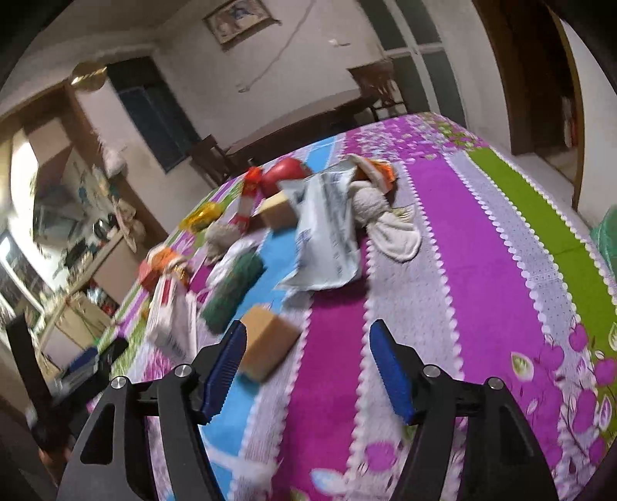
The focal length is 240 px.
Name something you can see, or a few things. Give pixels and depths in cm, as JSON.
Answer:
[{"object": "table", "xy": [481, 251], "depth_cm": 16.4}, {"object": "tan block", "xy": [269, 342], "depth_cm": 15.7}]

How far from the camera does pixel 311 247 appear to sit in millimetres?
184

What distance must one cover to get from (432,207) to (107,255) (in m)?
1.947

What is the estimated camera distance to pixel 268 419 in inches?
5.29

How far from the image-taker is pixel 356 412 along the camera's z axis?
4.67 inches

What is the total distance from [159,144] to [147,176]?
1.470 feet

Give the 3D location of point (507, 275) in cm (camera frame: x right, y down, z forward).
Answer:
(15.7, 0.9, 13.8)

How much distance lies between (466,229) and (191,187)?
2097mm

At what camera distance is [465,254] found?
16.9 cm

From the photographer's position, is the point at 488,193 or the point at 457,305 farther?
the point at 488,193

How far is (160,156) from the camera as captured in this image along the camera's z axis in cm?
158.4

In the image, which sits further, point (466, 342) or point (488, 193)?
point (488, 193)

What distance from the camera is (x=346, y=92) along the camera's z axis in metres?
1.591

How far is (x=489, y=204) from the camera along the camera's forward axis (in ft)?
0.651

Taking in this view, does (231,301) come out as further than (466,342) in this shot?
Yes

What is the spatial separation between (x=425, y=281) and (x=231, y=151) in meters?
1.572

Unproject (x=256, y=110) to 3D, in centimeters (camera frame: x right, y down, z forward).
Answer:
(-52.3, -156.0, 200.9)

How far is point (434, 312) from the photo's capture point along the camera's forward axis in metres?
0.147
